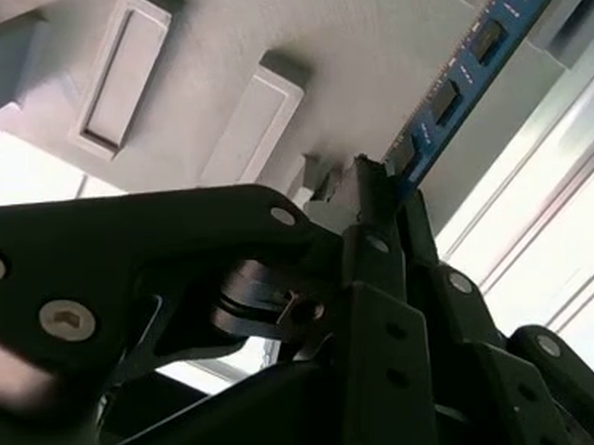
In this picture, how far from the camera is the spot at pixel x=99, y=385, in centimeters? 7 centimeters
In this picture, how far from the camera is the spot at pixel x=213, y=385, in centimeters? 31 centimeters
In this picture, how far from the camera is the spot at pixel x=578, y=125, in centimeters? 22 centimeters
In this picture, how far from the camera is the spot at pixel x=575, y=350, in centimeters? 27 centimeters
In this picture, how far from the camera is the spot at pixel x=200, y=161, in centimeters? 24 centimeters
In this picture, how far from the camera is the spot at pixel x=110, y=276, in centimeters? 9 centimeters
